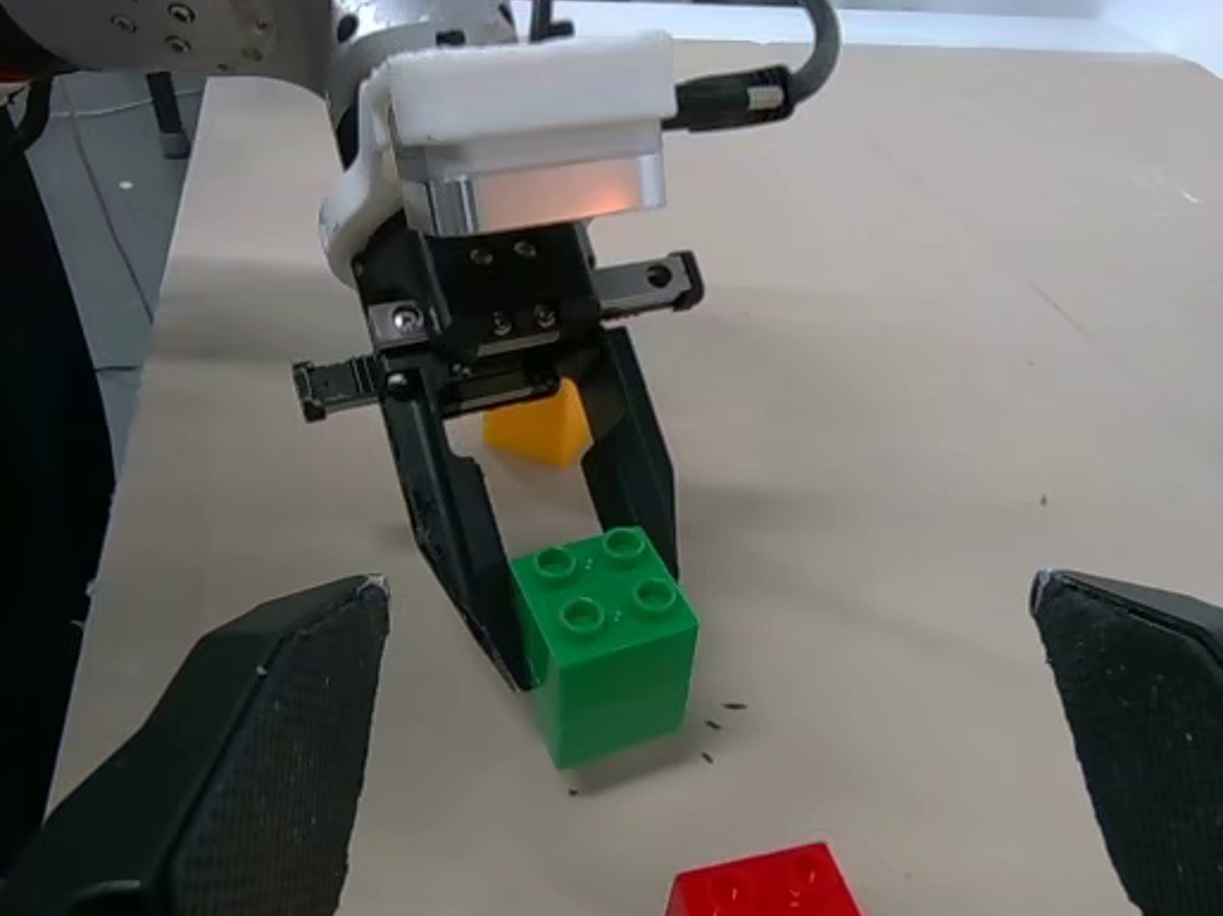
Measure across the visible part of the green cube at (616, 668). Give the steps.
Physical size ~ 4.6 cm
Edges: (582, 540), (637, 742)
Size in pixels = sqrt((637 - 582)**2 + (742 - 540)**2) = 209 px
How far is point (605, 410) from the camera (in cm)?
22.7
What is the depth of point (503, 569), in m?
0.201
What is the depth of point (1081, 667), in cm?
9.2
